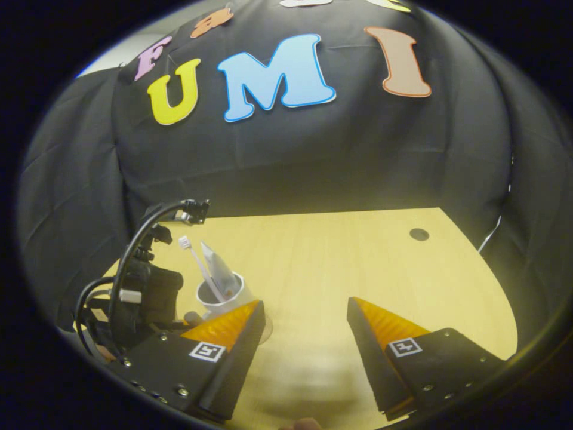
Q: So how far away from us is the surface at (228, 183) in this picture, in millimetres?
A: 651 mm
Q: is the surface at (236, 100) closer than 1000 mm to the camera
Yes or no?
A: Yes
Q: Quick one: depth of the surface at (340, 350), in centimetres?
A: 20.1 cm
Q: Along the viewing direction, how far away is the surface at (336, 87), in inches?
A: 14.4 in
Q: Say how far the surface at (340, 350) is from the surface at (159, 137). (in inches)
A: 38.1 in
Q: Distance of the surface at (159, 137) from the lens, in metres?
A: 0.624 m
